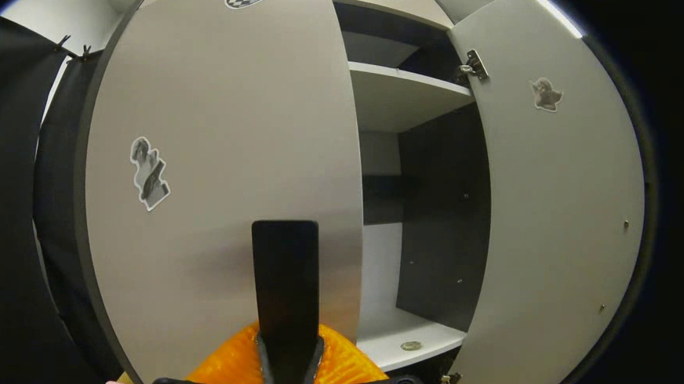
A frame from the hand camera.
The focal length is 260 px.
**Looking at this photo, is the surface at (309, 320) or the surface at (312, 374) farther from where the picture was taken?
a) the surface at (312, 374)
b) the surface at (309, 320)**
b

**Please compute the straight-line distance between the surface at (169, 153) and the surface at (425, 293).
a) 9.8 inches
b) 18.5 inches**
b

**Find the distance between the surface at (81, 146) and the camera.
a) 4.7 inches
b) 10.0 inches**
a

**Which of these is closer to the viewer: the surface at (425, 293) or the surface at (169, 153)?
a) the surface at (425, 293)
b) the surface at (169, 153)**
b

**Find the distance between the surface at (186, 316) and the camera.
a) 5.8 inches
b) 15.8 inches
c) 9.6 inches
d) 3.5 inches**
a

